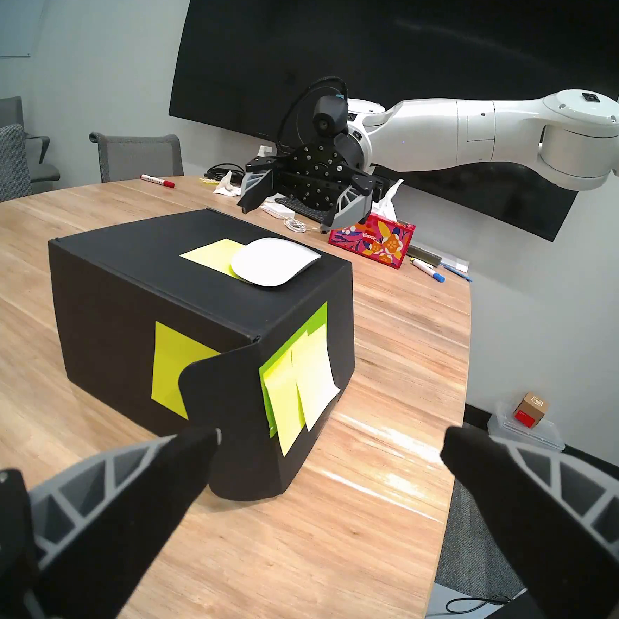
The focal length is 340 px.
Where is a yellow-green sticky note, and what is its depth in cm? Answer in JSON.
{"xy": [176, 350], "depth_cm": 25.1}
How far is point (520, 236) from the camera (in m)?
1.271
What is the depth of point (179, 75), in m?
1.248
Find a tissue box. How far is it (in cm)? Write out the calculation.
Position in the image: (382, 241)
Edge pixels: (363, 255), (378, 215)
Apparent size = sqrt((378 - 363)^2 + (255 - 215)^2) = 43 px
True size ≈ 11.9 cm
Depth = focal length * true size / apparent size = 340 * 11.9 / 43 = 94.1 cm
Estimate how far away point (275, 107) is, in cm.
121.7
